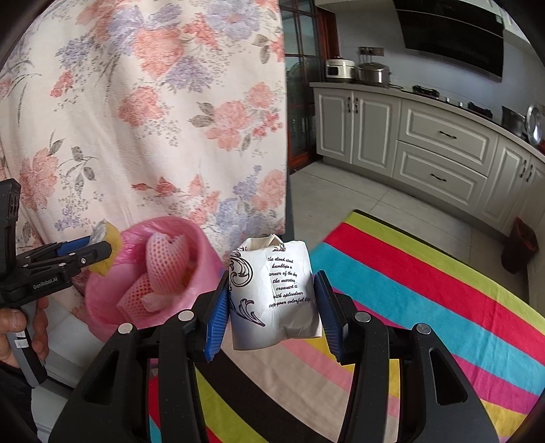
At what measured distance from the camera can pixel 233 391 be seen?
7.52 inches

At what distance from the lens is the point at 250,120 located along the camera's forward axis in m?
0.43

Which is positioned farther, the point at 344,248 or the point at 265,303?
the point at 344,248

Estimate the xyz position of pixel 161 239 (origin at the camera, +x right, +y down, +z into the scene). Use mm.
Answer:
(-200, 25, 339)

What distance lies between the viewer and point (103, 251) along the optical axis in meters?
0.16

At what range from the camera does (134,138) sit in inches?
10.72

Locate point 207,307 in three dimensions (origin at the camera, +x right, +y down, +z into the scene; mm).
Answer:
(-28, 36, 83)

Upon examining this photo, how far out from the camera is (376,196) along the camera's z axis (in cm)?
146.3

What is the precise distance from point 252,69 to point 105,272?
46.1 cm

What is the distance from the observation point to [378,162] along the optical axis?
4.833 feet

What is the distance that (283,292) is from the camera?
10.0 cm

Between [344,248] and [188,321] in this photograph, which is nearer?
[188,321]

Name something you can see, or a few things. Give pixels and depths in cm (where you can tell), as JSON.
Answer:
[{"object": "crushed white paper cup", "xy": [273, 293], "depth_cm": 9.8}, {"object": "dark red bin", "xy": [521, 245]}, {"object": "sponge", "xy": [118, 241], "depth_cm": 18.3}]

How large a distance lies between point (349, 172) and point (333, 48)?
133.0 cm

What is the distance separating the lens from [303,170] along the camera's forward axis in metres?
1.91

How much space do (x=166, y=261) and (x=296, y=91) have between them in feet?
6.36

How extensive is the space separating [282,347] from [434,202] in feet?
5.32

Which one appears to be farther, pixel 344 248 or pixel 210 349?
pixel 344 248
